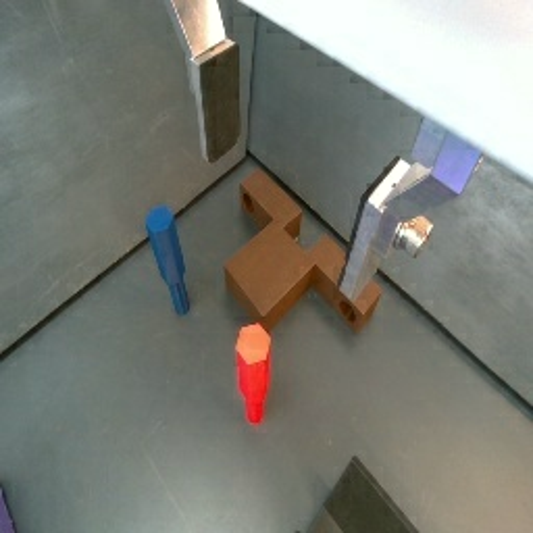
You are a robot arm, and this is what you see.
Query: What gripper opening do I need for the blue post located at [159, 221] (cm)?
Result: 1.9
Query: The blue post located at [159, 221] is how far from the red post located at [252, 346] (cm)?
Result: 11.1
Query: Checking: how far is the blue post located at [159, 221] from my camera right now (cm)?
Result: 25.6
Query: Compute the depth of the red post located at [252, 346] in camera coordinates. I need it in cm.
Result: 20.6
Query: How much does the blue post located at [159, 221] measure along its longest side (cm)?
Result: 9.5
